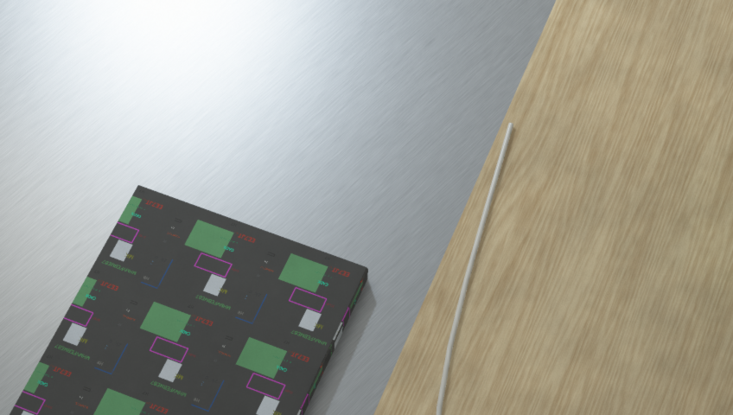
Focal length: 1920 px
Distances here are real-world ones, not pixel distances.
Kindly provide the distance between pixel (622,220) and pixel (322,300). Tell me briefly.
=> About 0.7 ft apart.
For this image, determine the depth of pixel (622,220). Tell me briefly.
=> Pixel (622,220) sits about 4.2 ft away.
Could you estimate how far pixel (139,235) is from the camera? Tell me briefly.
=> 4.1 ft.
